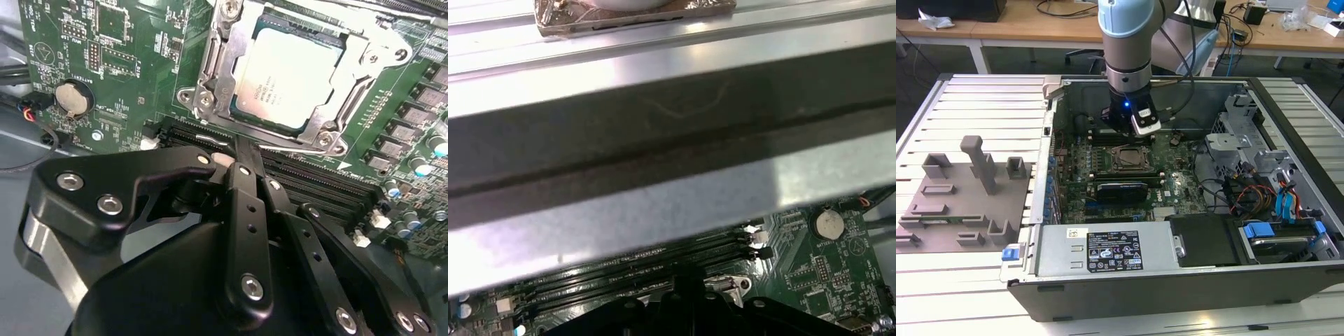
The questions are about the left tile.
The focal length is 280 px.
Given 7 cm, is point [24, 100] nearer the camera than that? Write 1 for yes and 0 for no.
=> 0
What's the depth of the cpu at [291, 77] in this frame (cm)?
=> 13.6
What is the depth value of point [405, 313] (cm)?
=> 8.1
How far are point [237, 134] and the cpu at [291, 77] from each other (cm)?
=> 4.3
Depth estimate for point [267, 157], please. Give it in cm.
=> 17.1
Which is closer: point [237, 134], point [363, 33]?
=> point [363, 33]
Depth estimate for point [353, 85], please. Give it in cm.
=> 13.5
what is distance of point [269, 59] to the camera
Give it in cm.
=> 13.4
